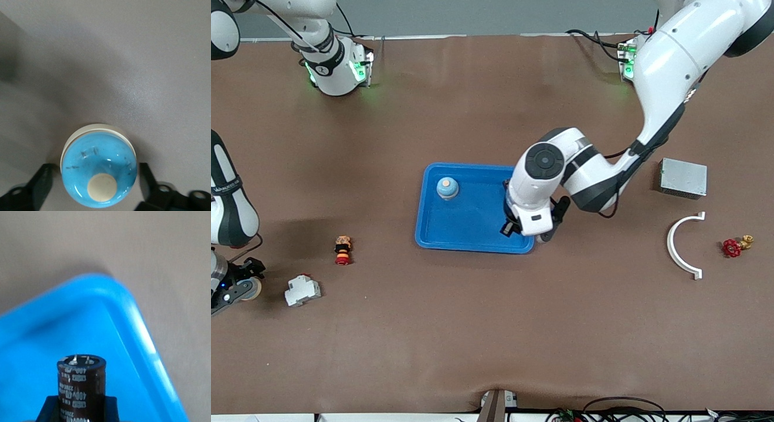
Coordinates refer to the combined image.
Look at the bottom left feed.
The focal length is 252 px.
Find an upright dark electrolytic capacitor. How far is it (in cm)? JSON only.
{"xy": [80, 394], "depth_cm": 13.9}
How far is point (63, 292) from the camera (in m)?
0.196
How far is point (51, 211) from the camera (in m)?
0.208
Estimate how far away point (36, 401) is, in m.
0.252
